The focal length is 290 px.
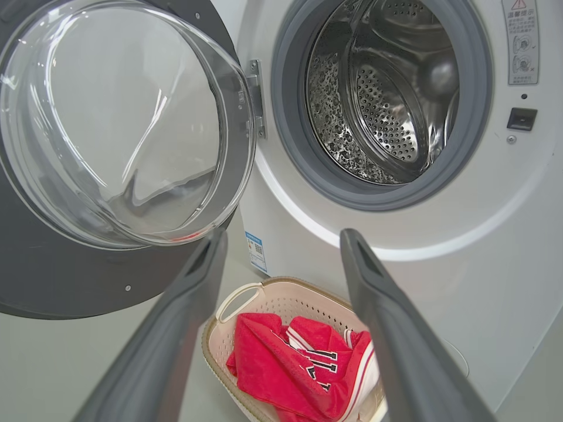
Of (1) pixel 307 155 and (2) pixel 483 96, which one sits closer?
(2) pixel 483 96

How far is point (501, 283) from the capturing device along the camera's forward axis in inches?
14.02

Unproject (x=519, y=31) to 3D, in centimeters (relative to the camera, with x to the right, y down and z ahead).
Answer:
(22.1, -16.7, 27.6)

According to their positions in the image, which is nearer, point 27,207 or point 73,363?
point 27,207

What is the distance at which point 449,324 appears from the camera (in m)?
0.429

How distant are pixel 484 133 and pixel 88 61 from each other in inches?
16.68

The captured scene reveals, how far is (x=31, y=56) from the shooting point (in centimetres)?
25.3

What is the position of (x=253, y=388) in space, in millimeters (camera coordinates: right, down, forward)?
(-45, 288, 443)

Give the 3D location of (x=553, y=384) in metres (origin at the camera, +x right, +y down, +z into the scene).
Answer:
(0.492, 0.311, 0.487)

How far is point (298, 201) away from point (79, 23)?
1.330 ft

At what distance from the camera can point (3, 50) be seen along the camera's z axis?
0.234 meters

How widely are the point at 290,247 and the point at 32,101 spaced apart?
477 millimetres

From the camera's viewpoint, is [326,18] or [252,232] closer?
[326,18]

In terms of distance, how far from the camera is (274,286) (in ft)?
1.851

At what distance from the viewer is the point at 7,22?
0.233 m

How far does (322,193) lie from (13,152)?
1.353ft

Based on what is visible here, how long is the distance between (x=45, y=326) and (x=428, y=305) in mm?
887

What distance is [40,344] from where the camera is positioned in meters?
0.649

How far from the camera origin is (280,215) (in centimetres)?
60.3

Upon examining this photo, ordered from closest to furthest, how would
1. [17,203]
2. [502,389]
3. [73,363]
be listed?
1. [17,203]
2. [502,389]
3. [73,363]

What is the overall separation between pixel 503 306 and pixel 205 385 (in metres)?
0.521

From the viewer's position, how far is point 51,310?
28.1 centimetres

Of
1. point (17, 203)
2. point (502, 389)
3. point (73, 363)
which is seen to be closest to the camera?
point (17, 203)
